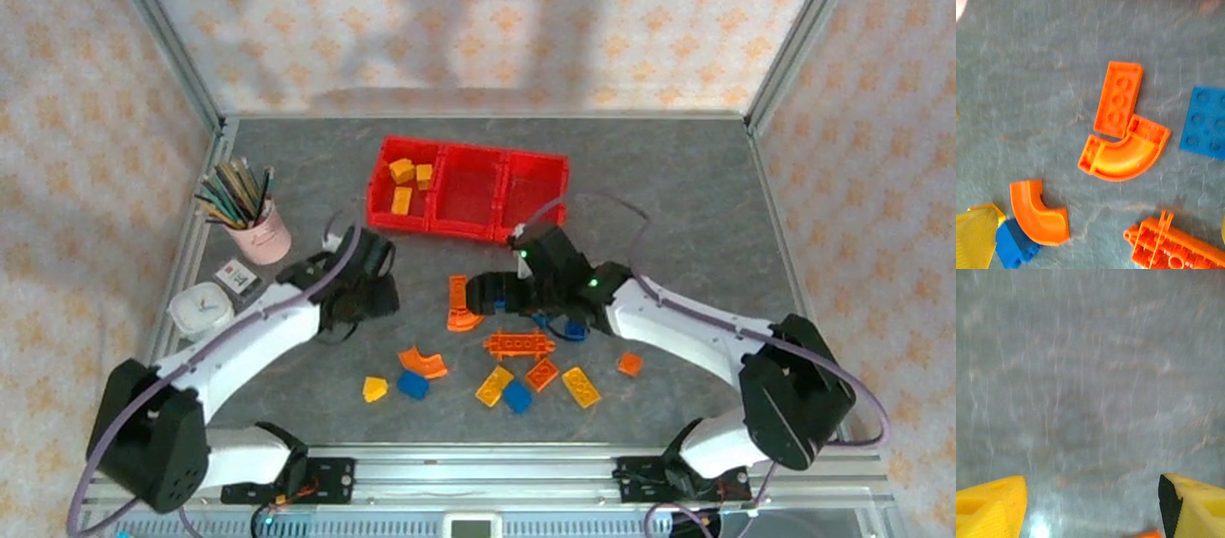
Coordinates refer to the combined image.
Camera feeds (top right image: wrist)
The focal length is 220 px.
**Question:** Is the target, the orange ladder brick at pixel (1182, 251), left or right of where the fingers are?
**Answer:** right

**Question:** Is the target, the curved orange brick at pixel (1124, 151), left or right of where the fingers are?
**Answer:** right

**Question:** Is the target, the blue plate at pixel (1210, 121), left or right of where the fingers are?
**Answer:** right

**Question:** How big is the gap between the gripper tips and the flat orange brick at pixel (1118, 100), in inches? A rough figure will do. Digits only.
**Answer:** 5

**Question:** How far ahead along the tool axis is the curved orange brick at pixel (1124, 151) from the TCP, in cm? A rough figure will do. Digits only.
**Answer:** 10

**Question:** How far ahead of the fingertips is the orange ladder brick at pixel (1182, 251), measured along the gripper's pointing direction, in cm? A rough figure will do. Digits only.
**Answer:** 4

